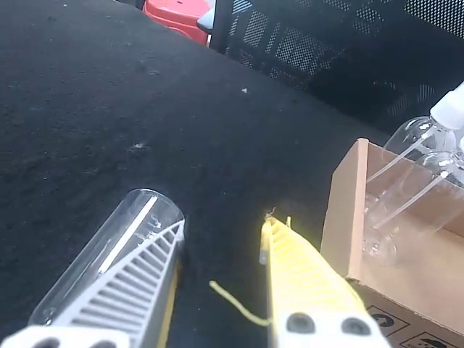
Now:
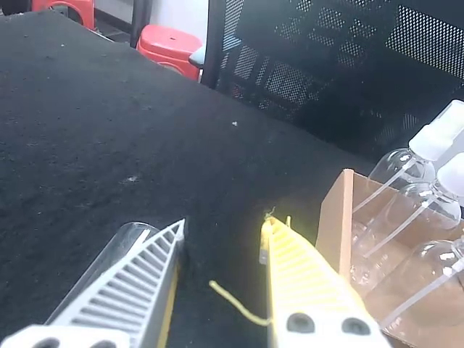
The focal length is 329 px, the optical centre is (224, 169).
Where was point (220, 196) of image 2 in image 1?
[228, 165]
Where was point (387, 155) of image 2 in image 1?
[406, 123]
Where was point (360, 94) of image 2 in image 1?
[375, 63]
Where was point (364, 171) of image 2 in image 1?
[379, 141]
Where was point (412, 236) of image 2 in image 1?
[425, 209]
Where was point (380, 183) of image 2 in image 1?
[396, 154]
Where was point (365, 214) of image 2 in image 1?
[378, 185]
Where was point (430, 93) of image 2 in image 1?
[448, 63]
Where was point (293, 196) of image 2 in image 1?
[304, 167]
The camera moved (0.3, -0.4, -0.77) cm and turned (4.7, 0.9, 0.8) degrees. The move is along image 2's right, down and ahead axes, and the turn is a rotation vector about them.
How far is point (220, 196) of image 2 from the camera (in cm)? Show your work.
Match in image 1: (228, 165)
Lens distortion: small
With the camera's turn undone = (228, 165) rotated by (-4.7, -0.9, -0.8) degrees = (223, 192)
Parallax in y = 192 - 196 = -4 px, too small to triangulate
Depth ~ 28.4 cm
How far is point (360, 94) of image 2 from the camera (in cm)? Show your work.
Match in image 1: (375, 63)
Lens distortion: small
With the camera's turn undone = (375, 63) rotated by (-4.7, -0.9, -0.8) degrees = (364, 91)
Parallax in x = 364 - 360 = 4 px, too small to triangulate
Depth ~ 51.8 cm
